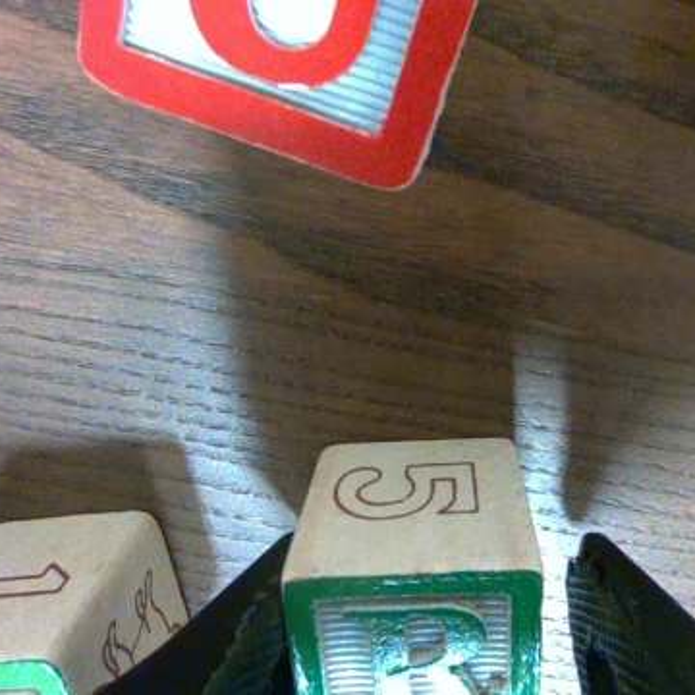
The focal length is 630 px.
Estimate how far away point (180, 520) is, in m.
0.104
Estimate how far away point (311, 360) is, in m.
0.094
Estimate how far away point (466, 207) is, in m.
0.086
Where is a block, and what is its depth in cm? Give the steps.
Position in the image: (414, 585)
Edges: (284, 567), (541, 567)
Size in the image = 541 - 284 = 257 px
Real size: about 3.0 cm
Depth = focal length * real size / size in the image = 630 * 3.0 / 257 = 7.4 cm
